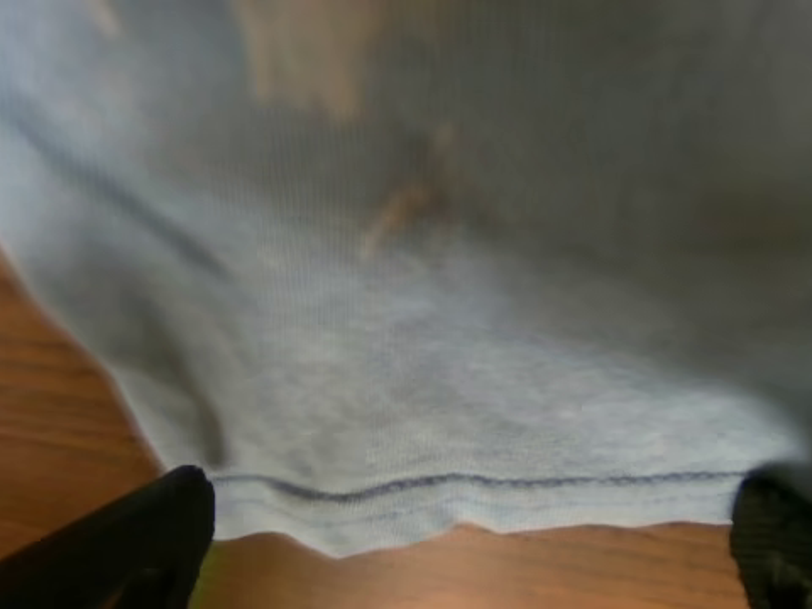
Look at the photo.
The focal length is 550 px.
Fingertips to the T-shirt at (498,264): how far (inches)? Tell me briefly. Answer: The T-shirt at (498,264) sits 1.7in from the gripper's fingertips.
